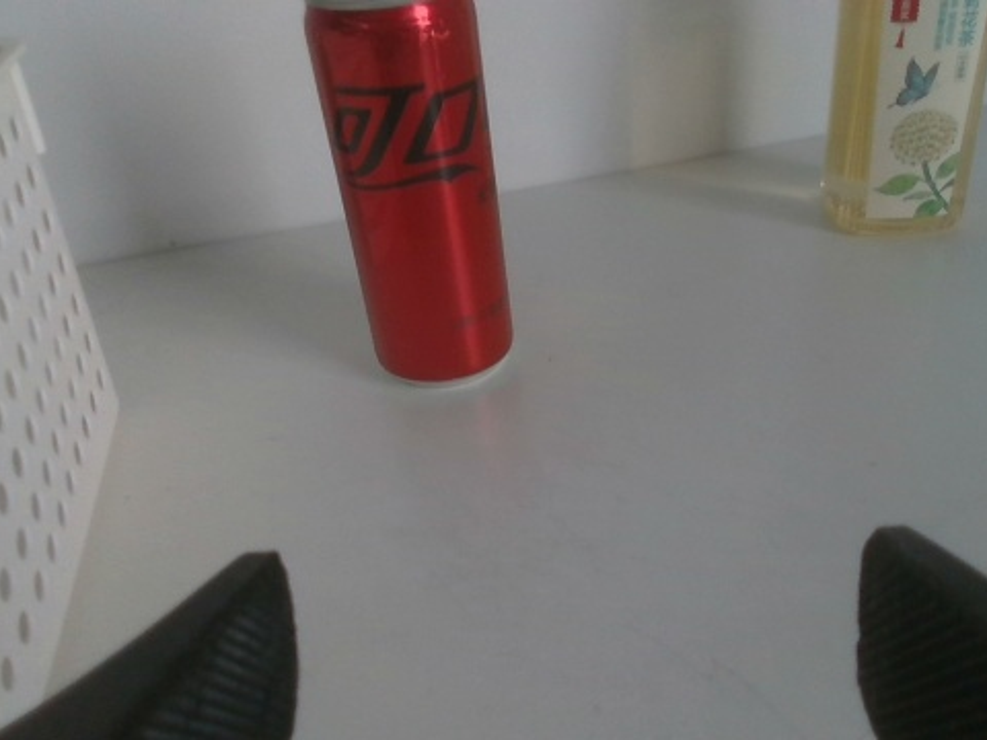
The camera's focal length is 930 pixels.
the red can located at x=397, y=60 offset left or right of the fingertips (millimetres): left 50
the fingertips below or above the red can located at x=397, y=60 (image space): below
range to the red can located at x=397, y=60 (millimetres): 283
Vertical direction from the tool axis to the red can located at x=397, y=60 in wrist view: up
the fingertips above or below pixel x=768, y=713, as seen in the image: above
